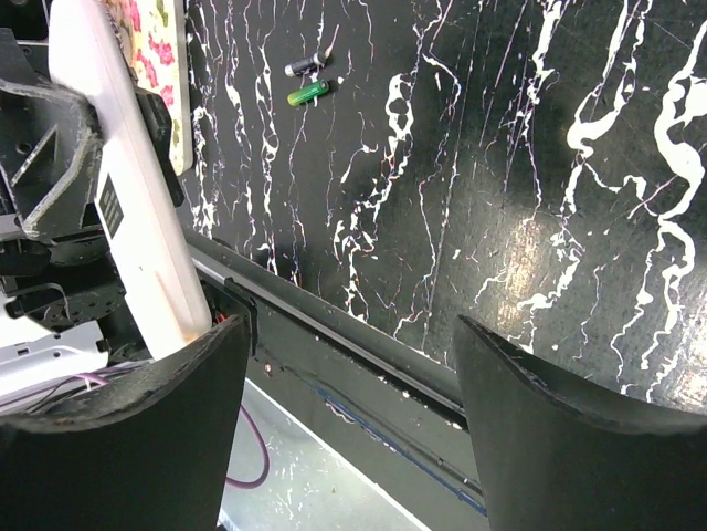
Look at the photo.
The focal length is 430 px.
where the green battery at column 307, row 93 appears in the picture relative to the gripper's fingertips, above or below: Above
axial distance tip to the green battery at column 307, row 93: 25.6 centimetres
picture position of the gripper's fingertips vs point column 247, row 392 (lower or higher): Higher
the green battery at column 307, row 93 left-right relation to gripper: Left
